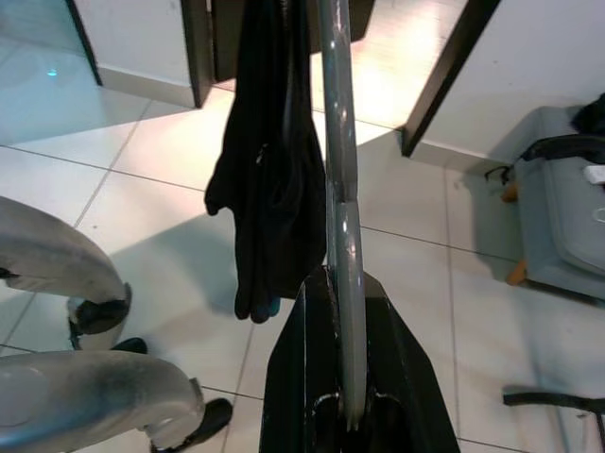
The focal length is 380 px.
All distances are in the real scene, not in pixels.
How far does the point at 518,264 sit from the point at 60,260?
1095mm

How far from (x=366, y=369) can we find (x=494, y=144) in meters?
1.320

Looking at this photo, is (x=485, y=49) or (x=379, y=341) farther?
(x=485, y=49)

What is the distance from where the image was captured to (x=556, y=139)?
0.971 metres

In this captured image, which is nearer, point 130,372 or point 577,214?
point 130,372

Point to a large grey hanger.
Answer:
(338,141)

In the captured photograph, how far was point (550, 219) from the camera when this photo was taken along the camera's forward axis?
997 millimetres

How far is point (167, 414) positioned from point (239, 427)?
39.7 cm

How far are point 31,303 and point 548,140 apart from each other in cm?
136.7

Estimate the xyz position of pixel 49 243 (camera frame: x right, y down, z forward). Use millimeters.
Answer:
(-322, 28, 492)

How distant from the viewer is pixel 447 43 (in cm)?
107.5

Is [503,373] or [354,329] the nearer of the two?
[354,329]

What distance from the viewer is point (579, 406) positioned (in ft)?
2.811

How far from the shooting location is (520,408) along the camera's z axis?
0.912m

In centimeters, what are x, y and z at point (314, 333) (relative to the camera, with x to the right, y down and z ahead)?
(0.3, 2.1, 7.2)

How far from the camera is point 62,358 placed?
1.262ft

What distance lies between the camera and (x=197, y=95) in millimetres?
1276

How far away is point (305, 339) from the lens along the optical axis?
0.233ft
